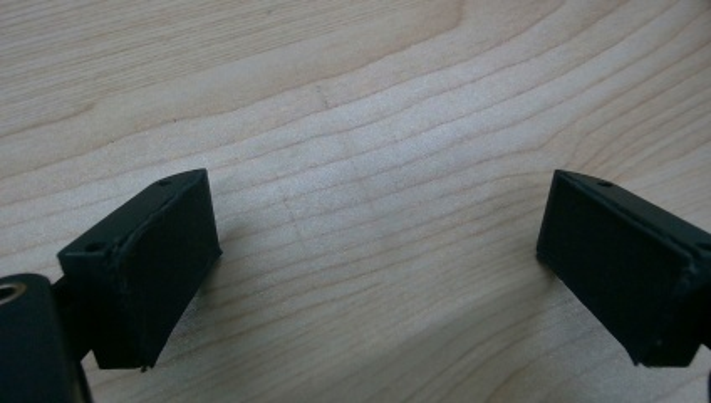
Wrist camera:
For this image, determine the depth of the spot at x=480, y=167. Tell me briefly.

That's 0.114m.

For this image, determine the depth of the spot at x=386, y=83. Tell me briefly.

That's 0.125m.

For this image, determine the depth of the spot at x=634, y=202. Tell me briefly.

That's 0.072m.

For this image, determine the depth of the spot at x=624, y=269. Tell me briefly.

That's 0.069m.

For this image, determine the depth of the spot at x=86, y=141. Tell me briefly.

That's 0.114m.

For this image, determine the depth of the spot at x=22, y=44. Tell me briefly.

That's 0.128m.

